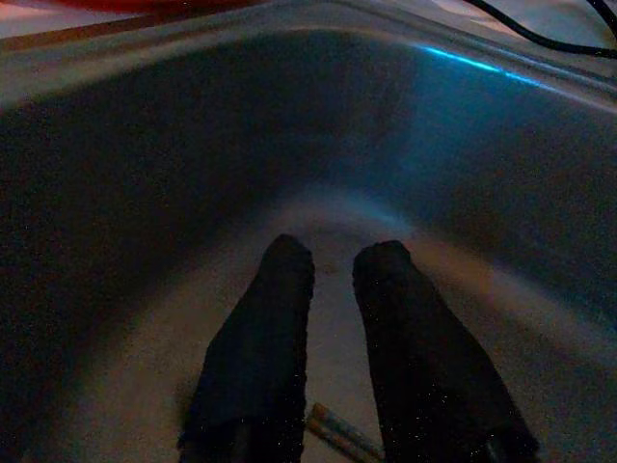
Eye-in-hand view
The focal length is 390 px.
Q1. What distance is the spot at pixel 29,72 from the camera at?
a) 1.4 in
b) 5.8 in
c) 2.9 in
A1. b

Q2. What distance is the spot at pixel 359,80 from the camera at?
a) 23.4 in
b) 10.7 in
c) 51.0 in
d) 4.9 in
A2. b

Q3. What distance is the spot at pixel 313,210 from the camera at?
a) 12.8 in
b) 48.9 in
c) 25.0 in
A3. a

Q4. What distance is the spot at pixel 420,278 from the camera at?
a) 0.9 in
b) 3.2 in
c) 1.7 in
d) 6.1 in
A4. b

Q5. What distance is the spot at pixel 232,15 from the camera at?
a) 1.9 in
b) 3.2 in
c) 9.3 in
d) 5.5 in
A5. c

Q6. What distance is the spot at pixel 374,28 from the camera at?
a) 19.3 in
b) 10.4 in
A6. b

